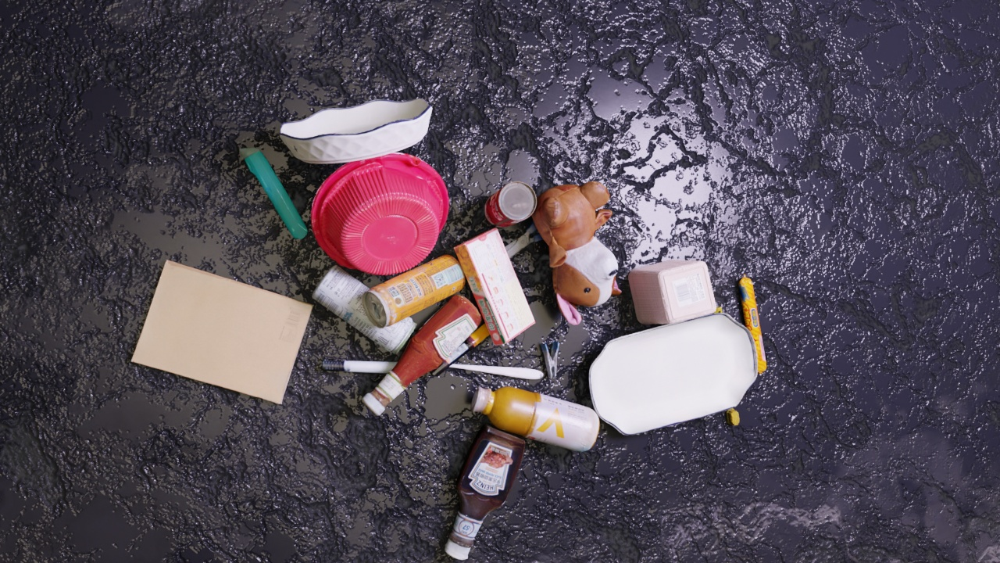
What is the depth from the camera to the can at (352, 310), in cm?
102.4
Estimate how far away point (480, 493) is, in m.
1.039
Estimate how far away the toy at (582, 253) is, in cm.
104.7
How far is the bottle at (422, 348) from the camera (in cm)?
102.6
